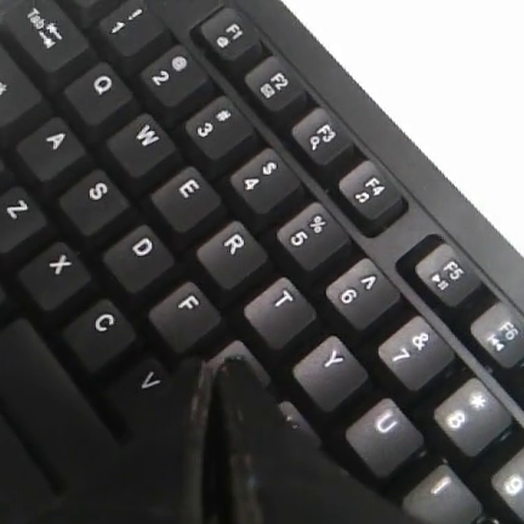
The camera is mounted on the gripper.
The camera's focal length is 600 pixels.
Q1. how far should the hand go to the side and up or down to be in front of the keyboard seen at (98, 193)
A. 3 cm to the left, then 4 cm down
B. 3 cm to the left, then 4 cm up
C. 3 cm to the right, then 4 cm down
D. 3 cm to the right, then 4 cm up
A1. B.

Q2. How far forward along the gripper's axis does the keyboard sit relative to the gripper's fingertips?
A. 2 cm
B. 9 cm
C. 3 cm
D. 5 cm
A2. D.

